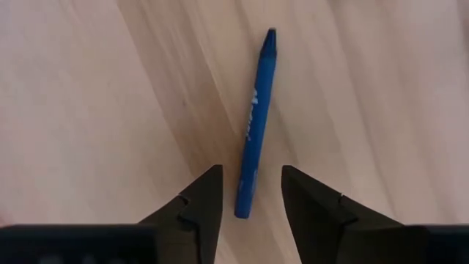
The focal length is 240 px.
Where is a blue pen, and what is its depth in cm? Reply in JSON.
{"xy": [267, 58], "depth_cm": 10.4}
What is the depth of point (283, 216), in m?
0.121
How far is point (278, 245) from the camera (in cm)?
12.3
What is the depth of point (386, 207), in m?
0.122
